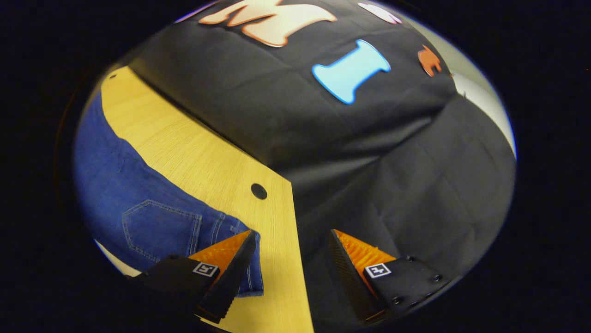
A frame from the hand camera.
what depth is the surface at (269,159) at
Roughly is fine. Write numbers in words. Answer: Nineteen inches.
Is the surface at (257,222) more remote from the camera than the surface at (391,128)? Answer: No.
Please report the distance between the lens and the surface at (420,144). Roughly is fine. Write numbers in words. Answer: Nineteen inches.
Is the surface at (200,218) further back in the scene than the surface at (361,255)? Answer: Yes.
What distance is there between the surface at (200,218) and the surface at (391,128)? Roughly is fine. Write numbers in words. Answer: Twenty-six inches.
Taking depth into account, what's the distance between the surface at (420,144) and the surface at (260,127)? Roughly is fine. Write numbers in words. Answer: Twenty-seven inches.
